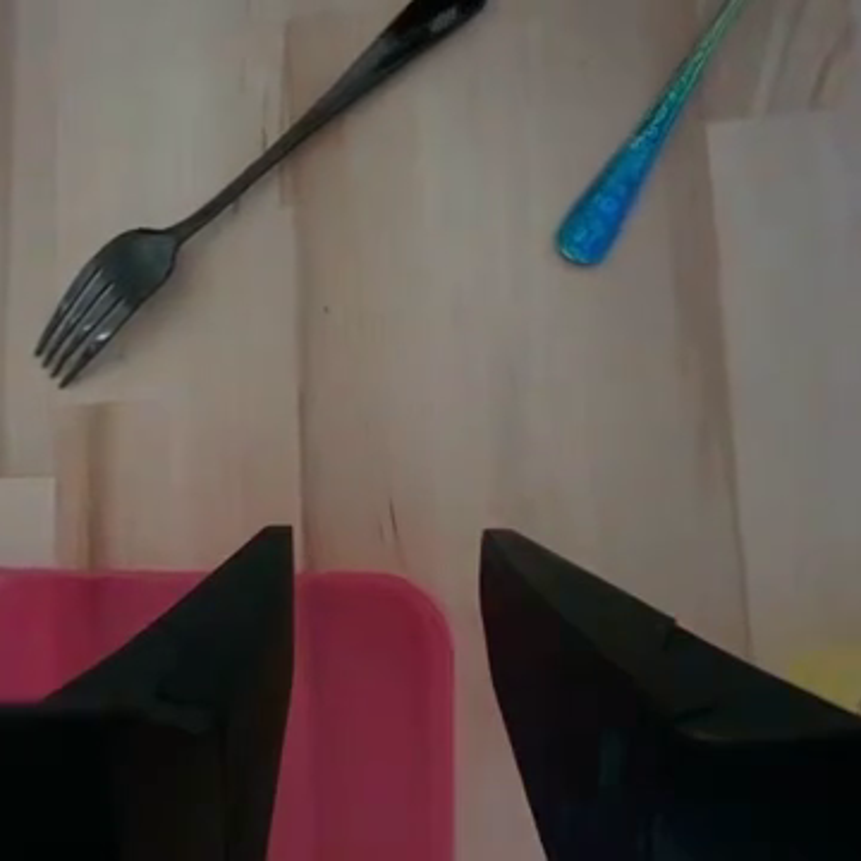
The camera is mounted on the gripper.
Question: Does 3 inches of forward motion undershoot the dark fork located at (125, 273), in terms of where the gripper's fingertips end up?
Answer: yes

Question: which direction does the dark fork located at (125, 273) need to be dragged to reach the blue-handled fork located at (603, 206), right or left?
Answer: right

